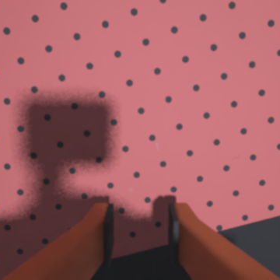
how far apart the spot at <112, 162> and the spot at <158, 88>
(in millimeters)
About 46 mm
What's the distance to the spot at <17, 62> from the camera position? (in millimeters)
About 136 mm
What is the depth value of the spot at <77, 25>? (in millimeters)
About 133 mm
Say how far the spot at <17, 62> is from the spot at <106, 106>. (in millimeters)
About 49 mm
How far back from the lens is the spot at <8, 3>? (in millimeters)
About 132 mm
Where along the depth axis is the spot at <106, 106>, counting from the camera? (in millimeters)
About 139 mm
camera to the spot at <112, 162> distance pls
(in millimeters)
About 144 mm
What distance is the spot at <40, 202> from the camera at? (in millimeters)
About 147 mm
